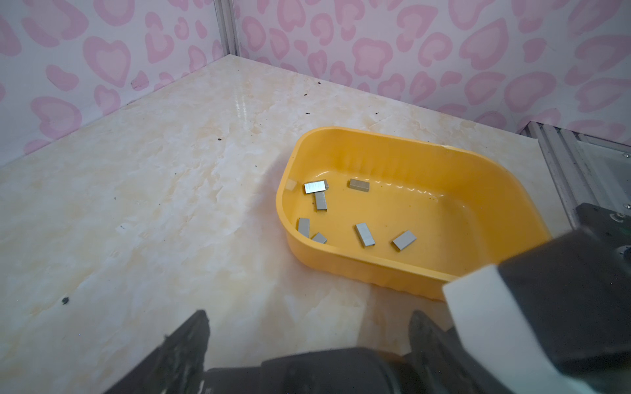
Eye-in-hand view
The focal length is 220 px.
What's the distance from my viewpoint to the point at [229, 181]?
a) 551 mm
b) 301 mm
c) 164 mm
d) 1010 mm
b
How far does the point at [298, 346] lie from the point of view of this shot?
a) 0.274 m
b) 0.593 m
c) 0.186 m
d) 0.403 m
c
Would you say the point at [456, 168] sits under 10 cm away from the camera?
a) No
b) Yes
a
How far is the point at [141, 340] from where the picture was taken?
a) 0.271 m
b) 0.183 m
b
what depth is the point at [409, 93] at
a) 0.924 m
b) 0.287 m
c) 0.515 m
c
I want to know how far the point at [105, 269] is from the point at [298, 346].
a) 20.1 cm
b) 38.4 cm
a
